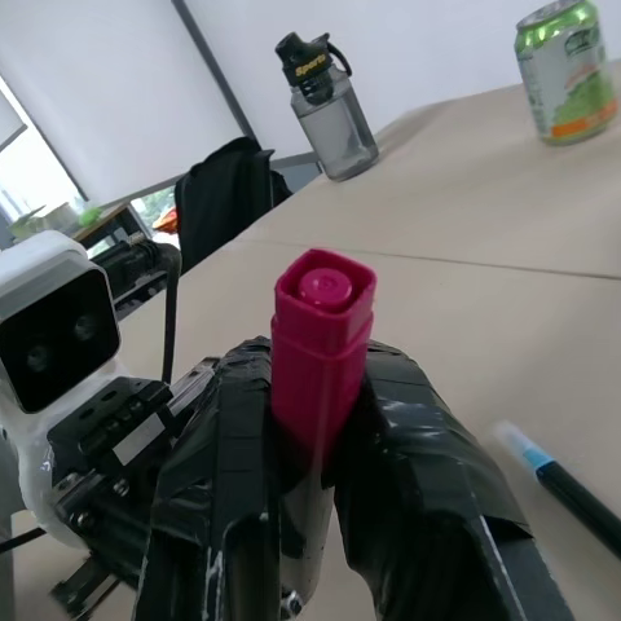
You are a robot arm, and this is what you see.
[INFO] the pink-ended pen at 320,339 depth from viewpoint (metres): 0.060
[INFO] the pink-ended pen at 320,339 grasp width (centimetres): 1.2
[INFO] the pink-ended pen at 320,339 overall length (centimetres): 2.7
